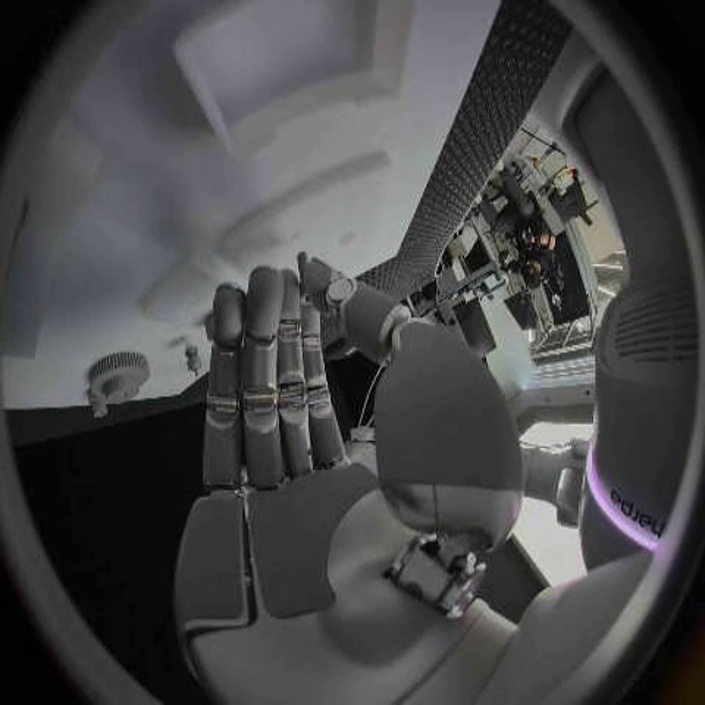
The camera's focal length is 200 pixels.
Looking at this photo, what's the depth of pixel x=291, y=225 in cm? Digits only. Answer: 11.7
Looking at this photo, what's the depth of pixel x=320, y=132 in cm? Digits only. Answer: 7.3
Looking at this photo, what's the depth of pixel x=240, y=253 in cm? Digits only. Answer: 11.5
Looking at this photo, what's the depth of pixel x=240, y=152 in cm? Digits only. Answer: 6.2
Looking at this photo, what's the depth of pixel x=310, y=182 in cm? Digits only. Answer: 9.6
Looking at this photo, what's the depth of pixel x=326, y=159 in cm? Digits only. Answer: 8.8
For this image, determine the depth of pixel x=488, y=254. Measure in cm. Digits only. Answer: 106.0
